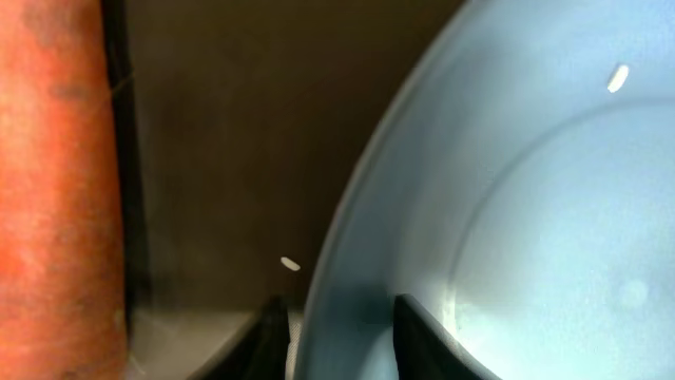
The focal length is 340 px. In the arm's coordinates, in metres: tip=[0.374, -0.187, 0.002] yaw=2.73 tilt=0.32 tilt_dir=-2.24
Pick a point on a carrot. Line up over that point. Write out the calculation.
Carrot: at (61, 276)
Going straight down, the gripper lands at: (334, 298)
Offset right in the image ≈ -0.059 m
Offset up in the image ≈ 0.019 m
Image right, in the arm's axes = (cos(yaw), sin(yaw)) = (cos(2.73), sin(2.73)) = (-0.916, 0.400)
Image up, in the arm's axes = (-sin(yaw), cos(yaw)) = (-0.400, -0.916)
Move = offset right * image right + offset up * image up = -0.059 * (-0.916, 0.400) + 0.019 * (-0.400, -0.916) = (0.046, -0.041) m
Goal = tip + move = (0.374, -0.187) + (0.046, -0.041) = (0.420, -0.228) m
Length of the move = sqrt(0.046^2 + (-0.041)^2) = 0.062 m
Lined up already (within 0.02 m)? 0.062 >= 0.02, so no
